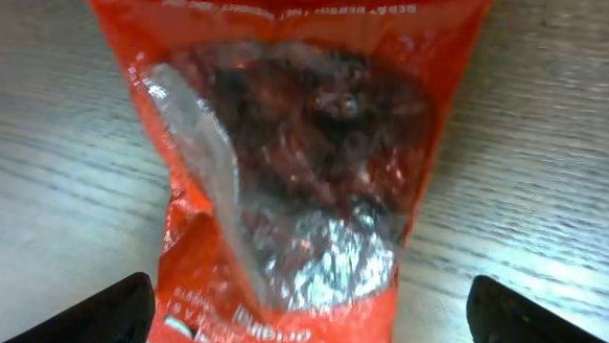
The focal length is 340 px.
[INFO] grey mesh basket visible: False.
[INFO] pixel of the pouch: [290, 160]
